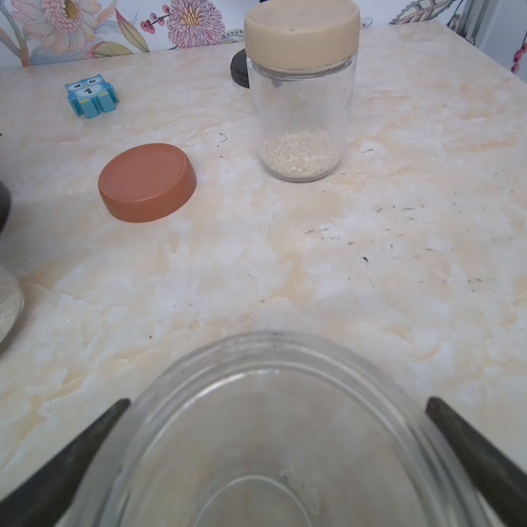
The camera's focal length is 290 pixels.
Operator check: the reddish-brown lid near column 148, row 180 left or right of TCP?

Left.

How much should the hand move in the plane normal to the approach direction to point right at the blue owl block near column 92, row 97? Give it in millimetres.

Left: 232 millimetres / up: 85 millimetres.

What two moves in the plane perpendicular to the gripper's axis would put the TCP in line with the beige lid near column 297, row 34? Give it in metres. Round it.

Right: 0.01 metres / up: 0.12 metres.

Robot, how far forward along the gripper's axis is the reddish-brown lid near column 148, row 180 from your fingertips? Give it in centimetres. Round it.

Roughly 20 centimetres.

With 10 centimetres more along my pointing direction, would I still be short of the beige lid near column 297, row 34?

Yes.

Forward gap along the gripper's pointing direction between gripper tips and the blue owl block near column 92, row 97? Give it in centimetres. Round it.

Roughly 34 centimetres.

